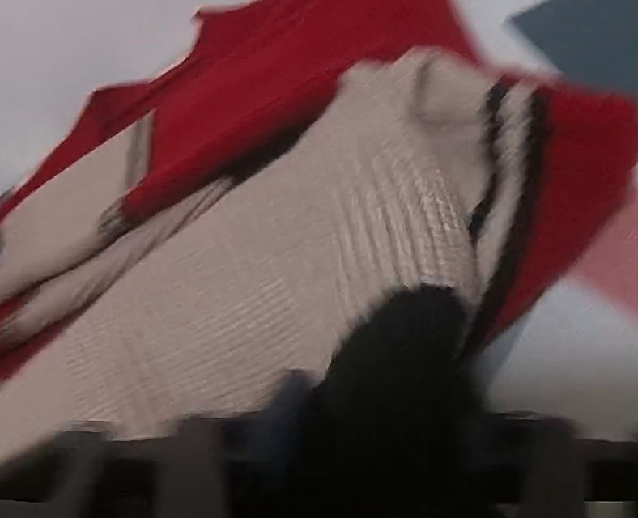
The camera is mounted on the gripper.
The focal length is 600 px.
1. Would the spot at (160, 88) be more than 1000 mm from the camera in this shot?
No
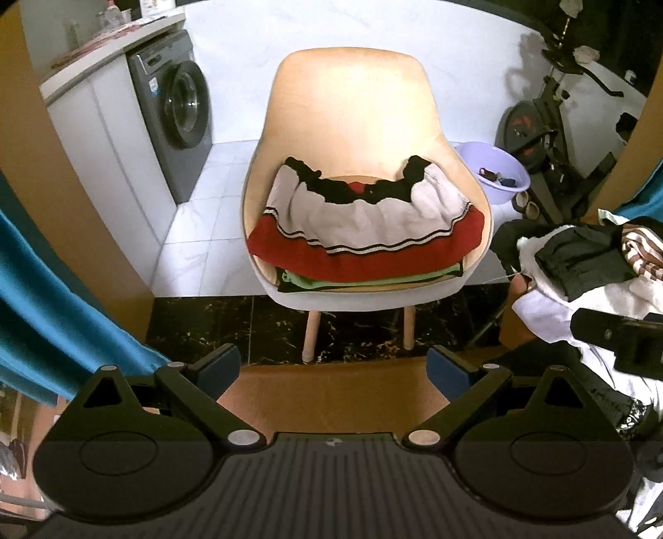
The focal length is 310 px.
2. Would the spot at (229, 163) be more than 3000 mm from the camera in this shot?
No
